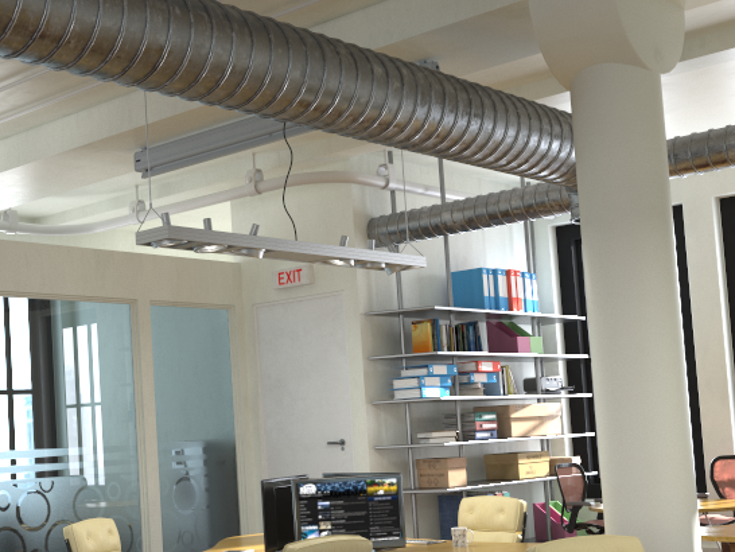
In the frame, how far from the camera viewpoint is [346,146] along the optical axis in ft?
38.5

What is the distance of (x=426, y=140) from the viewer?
7608mm

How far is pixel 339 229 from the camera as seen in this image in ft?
40.7

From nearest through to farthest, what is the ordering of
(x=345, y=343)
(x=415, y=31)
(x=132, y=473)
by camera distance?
(x=415, y=31) → (x=132, y=473) → (x=345, y=343)

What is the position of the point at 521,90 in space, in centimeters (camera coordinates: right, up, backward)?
(125, 155, -1069)

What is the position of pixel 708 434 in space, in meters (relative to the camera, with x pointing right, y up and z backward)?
(3.65, -1.75, -13.95)

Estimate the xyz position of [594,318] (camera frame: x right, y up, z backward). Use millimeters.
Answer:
(1331, -266, -7603)

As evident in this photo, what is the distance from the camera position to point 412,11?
26.6 feet

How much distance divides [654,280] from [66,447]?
5812mm

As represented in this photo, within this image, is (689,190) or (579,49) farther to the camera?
(689,190)

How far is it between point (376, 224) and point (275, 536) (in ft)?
15.9

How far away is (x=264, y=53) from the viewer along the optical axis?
619 cm

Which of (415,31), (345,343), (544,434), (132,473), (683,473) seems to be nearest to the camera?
(683,473)

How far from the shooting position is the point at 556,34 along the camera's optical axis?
7622 mm

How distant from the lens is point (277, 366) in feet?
42.0

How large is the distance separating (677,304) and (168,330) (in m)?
6.03

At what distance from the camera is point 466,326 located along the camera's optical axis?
12.9 metres

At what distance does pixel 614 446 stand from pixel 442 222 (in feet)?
15.9

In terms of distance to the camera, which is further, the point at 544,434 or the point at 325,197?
the point at 544,434

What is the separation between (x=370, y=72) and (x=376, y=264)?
2.73 metres

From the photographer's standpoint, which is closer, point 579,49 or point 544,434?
point 579,49

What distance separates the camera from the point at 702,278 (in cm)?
1412

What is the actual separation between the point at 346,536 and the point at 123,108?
4.49 m
